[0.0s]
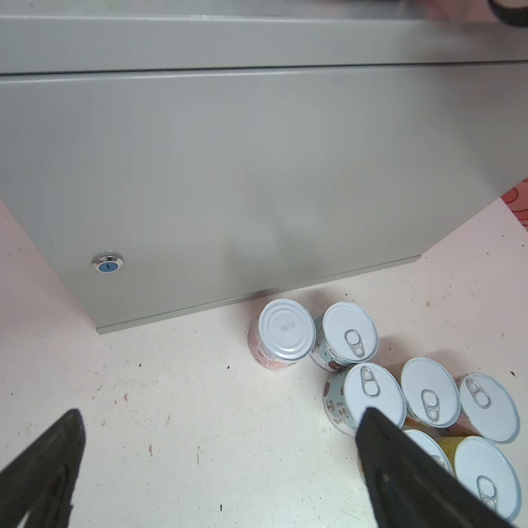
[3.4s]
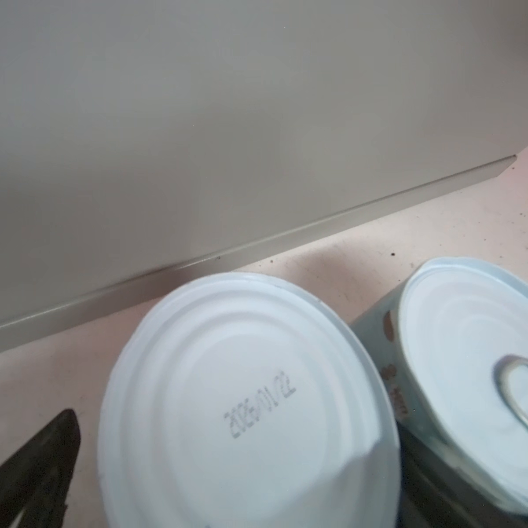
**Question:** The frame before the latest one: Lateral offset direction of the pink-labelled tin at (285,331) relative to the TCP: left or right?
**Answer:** right

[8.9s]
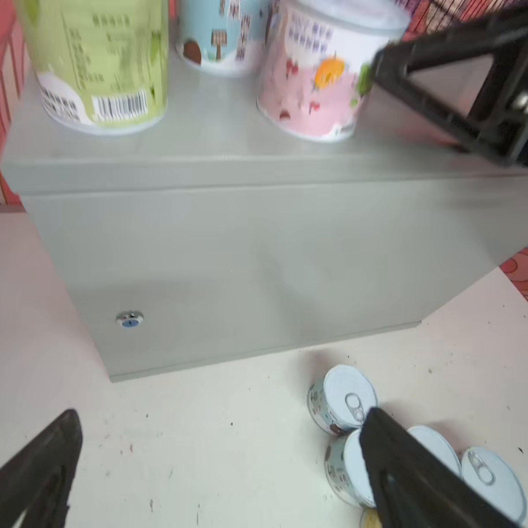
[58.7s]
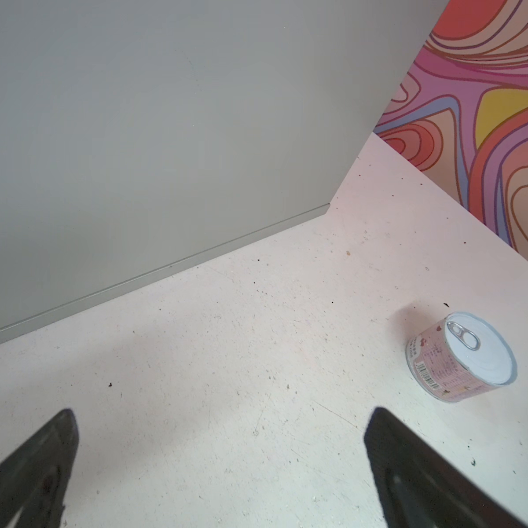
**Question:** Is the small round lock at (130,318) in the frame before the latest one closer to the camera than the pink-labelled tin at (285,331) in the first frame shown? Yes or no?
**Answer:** yes

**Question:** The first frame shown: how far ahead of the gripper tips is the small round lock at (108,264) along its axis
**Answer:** 16.8 centimetres

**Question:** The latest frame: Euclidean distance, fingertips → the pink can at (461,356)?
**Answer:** 31.3 centimetres

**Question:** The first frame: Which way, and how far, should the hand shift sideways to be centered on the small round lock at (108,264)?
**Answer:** 9.6 centimetres left

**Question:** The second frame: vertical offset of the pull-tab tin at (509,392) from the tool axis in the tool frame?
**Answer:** 1.4 centimetres up

